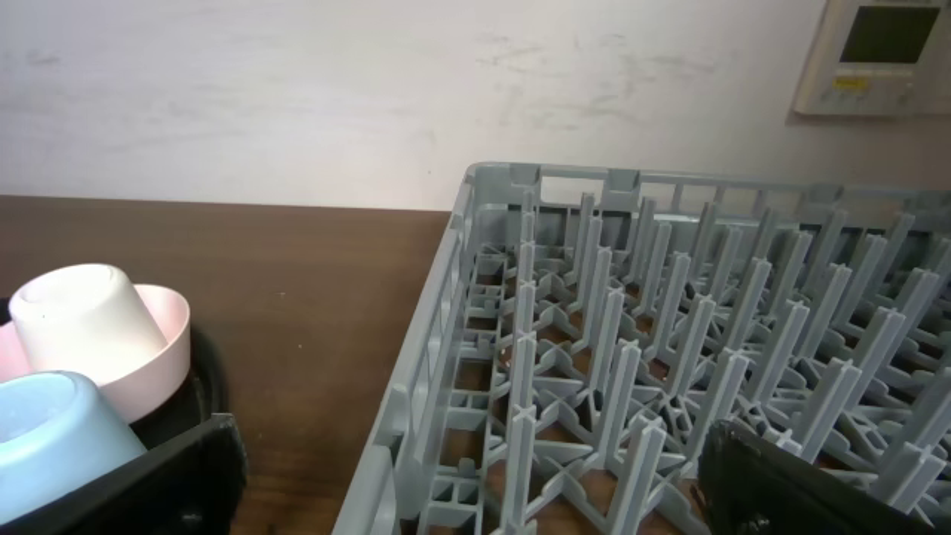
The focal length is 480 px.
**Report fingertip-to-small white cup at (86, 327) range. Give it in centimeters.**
About 28.8 centimeters

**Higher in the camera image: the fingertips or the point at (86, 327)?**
The point at (86, 327)

